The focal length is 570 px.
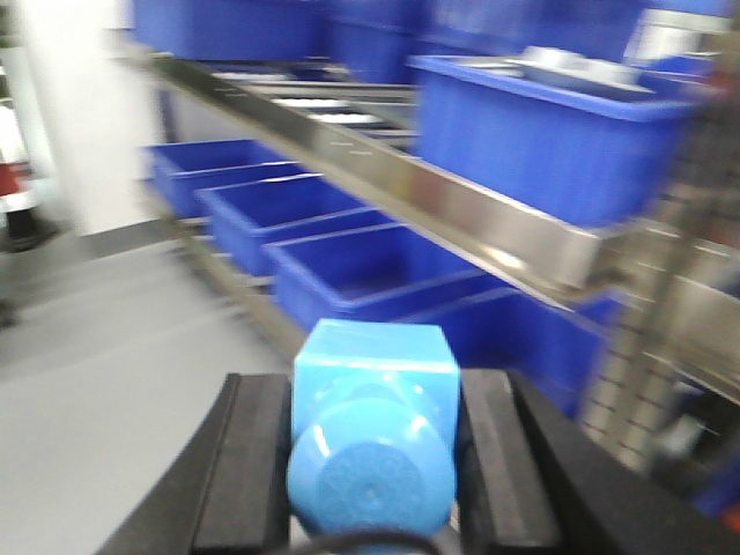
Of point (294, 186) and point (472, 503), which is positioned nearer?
point (472, 503)

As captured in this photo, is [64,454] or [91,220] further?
[91,220]

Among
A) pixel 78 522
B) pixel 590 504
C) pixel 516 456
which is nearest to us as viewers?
pixel 590 504

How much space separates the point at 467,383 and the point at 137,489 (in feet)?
4.869

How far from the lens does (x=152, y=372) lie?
173.4cm

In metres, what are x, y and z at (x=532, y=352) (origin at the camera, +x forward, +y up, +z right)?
(1.373, -0.224, 0.397)

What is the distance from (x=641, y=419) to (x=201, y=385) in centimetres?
126.8

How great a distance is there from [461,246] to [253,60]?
3.508ft

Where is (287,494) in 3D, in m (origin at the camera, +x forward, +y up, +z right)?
(0.097, -0.040, -0.013)

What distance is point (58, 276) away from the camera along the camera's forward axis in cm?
216.8

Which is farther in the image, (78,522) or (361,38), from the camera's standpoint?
(361,38)

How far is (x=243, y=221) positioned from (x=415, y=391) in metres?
1.510

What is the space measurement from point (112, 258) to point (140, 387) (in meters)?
0.804

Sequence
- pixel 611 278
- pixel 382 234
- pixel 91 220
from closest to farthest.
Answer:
pixel 611 278 < pixel 382 234 < pixel 91 220

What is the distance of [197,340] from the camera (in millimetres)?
1859

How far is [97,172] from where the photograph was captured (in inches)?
85.45

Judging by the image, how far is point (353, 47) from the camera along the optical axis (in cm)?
167.9

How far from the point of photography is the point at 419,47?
151.4 centimetres

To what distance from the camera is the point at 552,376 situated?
4.395 feet

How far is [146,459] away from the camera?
1.458 metres

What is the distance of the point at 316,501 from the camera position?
95mm

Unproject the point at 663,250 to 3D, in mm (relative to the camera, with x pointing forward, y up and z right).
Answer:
(626, 9, 322)

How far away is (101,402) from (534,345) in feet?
3.910
